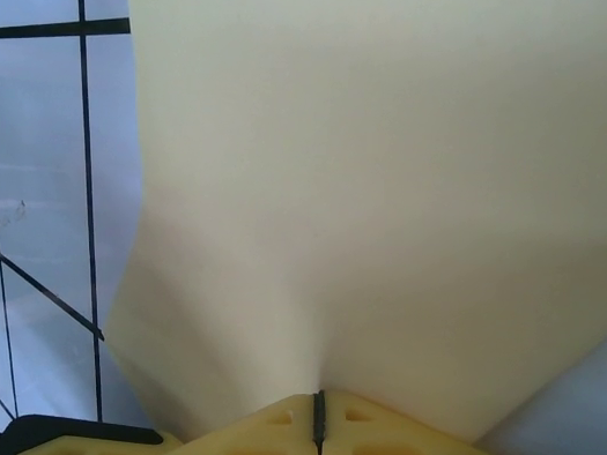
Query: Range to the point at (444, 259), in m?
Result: 0.073 meters
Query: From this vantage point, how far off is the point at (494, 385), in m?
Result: 0.070 meters
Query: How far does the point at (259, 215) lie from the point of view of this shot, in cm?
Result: 10.0 centimeters
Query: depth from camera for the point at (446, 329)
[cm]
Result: 7.4 centimeters
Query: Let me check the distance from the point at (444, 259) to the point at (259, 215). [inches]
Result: 1.7 inches
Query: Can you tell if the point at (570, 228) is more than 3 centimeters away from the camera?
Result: yes
